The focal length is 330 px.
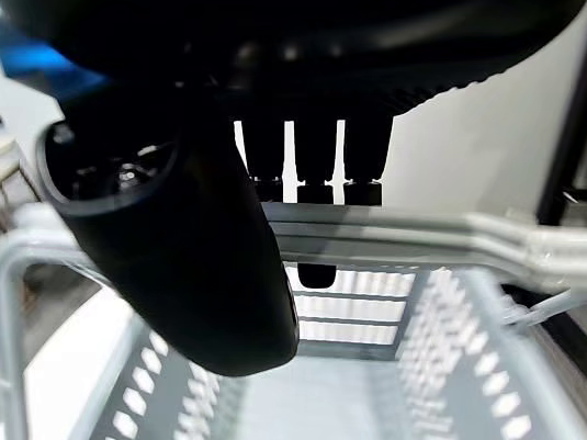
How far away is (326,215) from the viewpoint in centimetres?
10.0

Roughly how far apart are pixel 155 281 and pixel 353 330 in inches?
13.73

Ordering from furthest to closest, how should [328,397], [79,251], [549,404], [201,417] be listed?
[328,397] > [201,417] > [549,404] > [79,251]

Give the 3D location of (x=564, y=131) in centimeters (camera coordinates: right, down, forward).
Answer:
(58.4, -19.1, 71.7)

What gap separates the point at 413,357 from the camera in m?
0.32

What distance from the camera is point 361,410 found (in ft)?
1.10

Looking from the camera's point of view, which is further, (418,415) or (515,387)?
(418,415)

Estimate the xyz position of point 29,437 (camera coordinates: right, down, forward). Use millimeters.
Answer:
(-114, 94, 138)

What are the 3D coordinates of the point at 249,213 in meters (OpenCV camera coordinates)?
(-0.008, -0.001, 0.062)

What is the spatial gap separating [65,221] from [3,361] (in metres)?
0.12

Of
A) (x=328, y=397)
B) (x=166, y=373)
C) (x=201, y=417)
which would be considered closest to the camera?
(x=166, y=373)

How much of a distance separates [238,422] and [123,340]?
17.3cm

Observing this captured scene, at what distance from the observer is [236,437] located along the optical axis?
1.025ft

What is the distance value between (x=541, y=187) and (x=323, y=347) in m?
0.74

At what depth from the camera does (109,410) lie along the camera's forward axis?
0.616 ft

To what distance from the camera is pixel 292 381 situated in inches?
14.08

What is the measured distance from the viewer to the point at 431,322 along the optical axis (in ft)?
0.96

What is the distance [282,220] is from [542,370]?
179mm

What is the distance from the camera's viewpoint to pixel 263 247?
0.07 metres

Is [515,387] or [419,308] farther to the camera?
[419,308]

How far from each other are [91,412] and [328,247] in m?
0.17

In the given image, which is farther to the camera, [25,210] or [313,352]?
[313,352]

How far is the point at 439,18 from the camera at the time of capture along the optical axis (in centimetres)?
4.8
